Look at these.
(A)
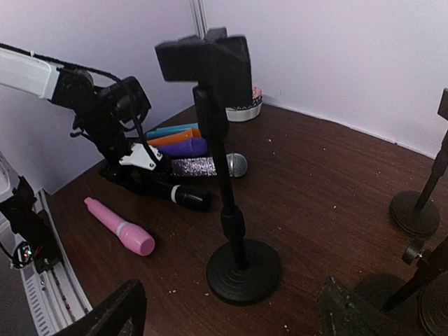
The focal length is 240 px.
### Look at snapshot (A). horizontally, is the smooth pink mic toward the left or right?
left

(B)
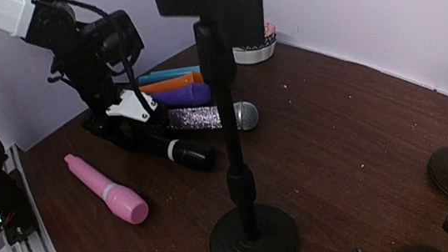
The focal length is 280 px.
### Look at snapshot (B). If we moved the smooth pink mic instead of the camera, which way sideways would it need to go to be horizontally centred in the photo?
right

